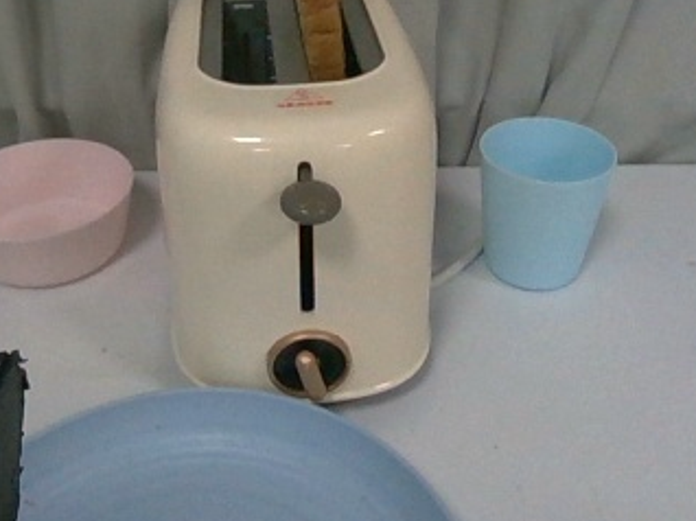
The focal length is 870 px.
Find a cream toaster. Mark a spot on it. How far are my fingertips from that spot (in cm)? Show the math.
Where the fingertips would meet: pixel (343, 357), depth: about 10.0 cm
Cream toaster: pixel (296, 178), depth: about 36.4 cm
Ahead = object depth - fingertip depth = 36.4 - 10.0 = 26.4 cm
Right of the fingertips: about 0.1 cm
Down from the fingertips: about -1.6 cm
Total distance = sqrt(ahead^2 + right^2 + down^2) = sqrt(26.4^2 + 0.1^2 + (-1.6)^2) = 26.4 cm
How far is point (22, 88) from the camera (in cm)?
58.4
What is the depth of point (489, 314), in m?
0.500
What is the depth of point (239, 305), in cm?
39.5
